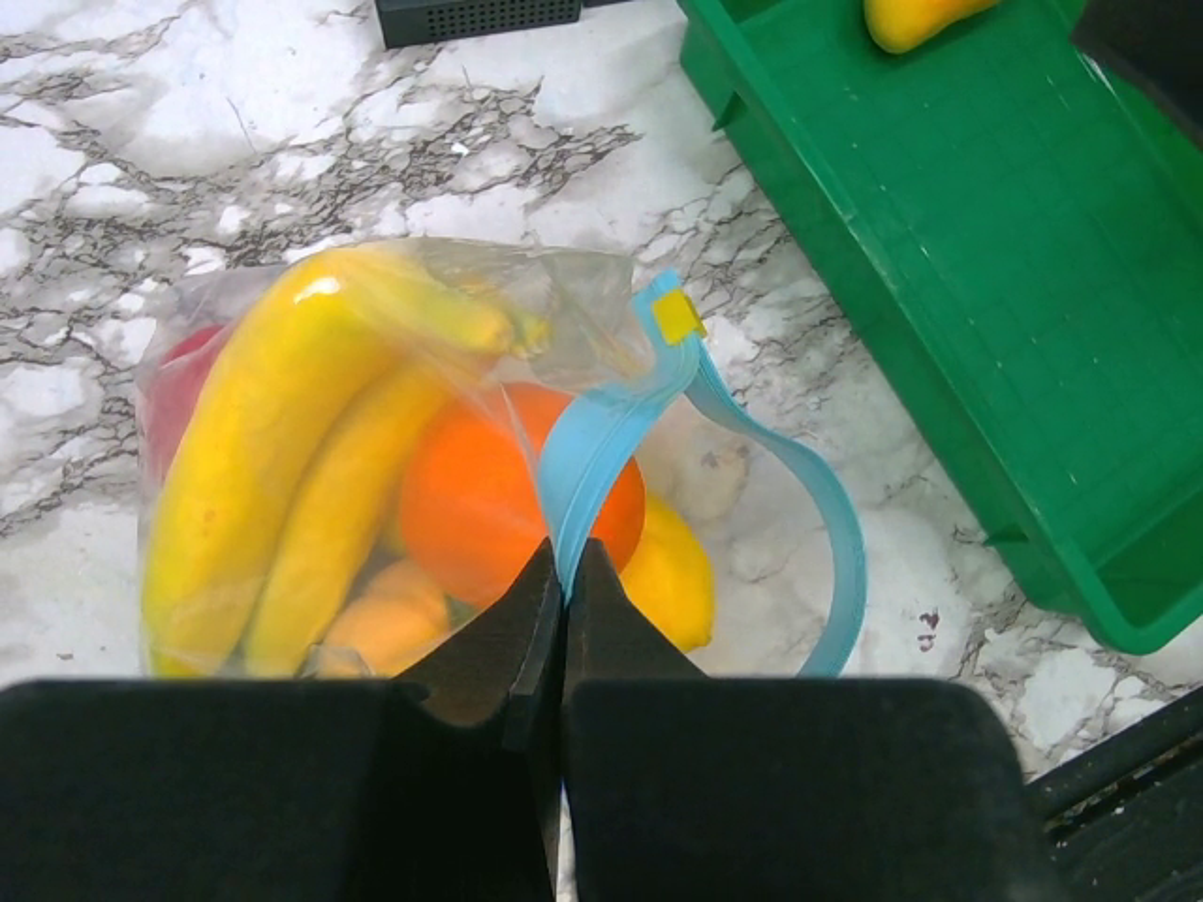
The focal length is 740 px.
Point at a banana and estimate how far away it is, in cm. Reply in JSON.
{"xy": [348, 489], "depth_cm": 21.4}
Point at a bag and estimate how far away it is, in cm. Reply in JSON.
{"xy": [373, 421], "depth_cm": 20.8}
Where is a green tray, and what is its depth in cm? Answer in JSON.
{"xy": [991, 202], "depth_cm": 39.7}
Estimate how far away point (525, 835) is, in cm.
6.2
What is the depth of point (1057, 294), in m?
0.396
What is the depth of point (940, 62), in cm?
40.4
